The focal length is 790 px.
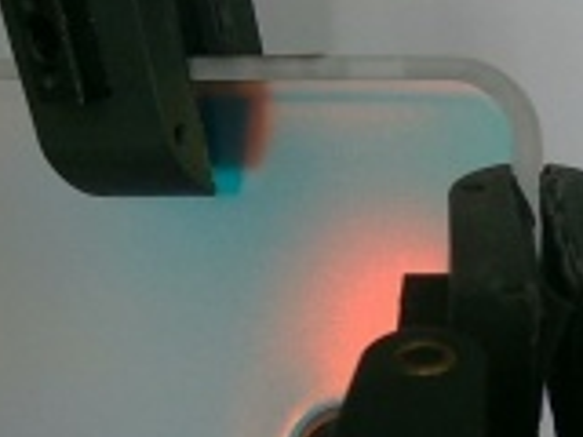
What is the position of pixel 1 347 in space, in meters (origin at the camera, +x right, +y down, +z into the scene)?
(-0.057, 0.026, 0.179)

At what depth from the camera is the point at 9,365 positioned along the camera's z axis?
17.9 centimetres

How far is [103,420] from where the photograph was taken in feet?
0.558

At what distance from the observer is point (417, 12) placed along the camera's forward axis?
257 mm

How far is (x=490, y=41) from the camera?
260 millimetres

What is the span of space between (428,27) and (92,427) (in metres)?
0.159

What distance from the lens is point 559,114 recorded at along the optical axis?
0.851ft

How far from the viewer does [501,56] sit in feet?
0.851

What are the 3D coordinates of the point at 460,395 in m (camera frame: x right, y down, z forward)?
(0.014, 0.014, 0.064)

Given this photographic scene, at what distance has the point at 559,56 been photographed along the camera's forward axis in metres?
0.263

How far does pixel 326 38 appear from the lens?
250 millimetres

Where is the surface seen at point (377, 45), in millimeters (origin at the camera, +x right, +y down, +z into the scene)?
(28, -56, 252)

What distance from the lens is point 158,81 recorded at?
0.391ft
